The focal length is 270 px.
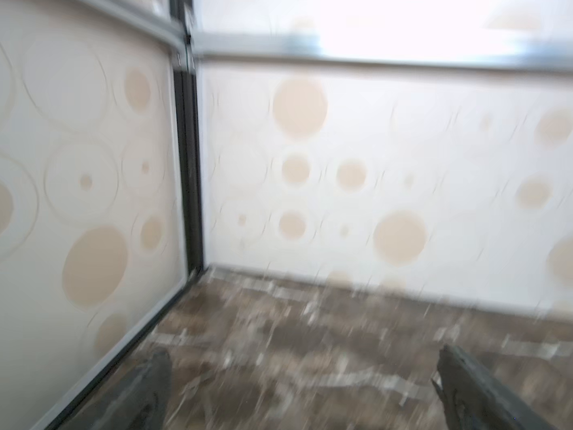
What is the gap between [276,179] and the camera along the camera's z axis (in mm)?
560

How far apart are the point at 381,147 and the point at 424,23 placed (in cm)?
19.9

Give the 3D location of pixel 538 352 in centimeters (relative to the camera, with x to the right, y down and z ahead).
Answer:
(40.3, 20.4, 41.3)

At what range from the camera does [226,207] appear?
1.965 feet

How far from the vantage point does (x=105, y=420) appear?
69mm

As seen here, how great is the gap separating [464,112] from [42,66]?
593mm

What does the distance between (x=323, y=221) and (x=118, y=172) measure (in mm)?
365

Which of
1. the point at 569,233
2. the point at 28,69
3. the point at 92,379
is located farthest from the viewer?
the point at 569,233

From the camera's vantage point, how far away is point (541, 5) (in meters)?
0.387

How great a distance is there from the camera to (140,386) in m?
0.081

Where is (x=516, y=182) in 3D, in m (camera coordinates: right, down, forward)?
(0.426, -0.056, 0.472)

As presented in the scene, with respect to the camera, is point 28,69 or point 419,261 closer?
point 28,69

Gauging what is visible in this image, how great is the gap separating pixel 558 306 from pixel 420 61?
530 millimetres

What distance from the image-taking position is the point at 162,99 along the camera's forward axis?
0.486m

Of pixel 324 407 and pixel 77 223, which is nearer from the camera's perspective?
pixel 324 407

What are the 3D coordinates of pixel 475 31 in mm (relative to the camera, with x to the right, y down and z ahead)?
(310, -281, 414)

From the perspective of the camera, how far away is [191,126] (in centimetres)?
53.6

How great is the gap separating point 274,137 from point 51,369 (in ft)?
1.474

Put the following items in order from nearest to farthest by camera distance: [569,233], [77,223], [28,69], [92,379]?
[28,69] < [77,223] < [92,379] < [569,233]

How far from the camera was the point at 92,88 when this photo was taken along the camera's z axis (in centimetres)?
35.7

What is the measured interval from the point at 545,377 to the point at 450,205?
0.276 metres

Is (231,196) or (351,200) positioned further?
(231,196)

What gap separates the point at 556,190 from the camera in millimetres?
461
